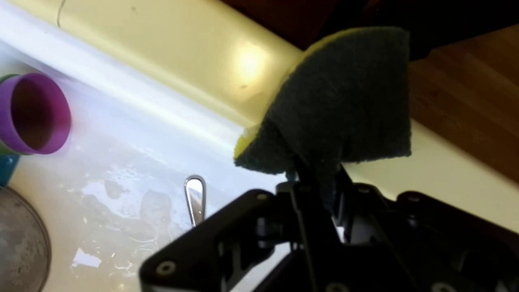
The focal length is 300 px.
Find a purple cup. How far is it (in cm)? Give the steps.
Position in the image: (35, 110)
Endpoints: (35, 73), (35, 153)
Apparent size = 153 − 73 = 80 px
Physical size ≈ 7.6 cm
Distance from the camera = focal length × physical size / apparent size = 300 × 7.6 / 80 = 28.5 cm
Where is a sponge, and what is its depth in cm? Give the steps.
Position in the image: (335, 122)
Endpoints: (320, 40), (323, 182)
Apparent size = √((323 − 320)² + (182 − 40)²) = 142 px
Physical size ≈ 6.4 cm
Distance from the camera = focal length × physical size / apparent size = 300 × 6.4 / 142 = 13.5 cm
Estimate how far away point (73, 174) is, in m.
0.336
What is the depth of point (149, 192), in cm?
34.9
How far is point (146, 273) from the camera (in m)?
0.080
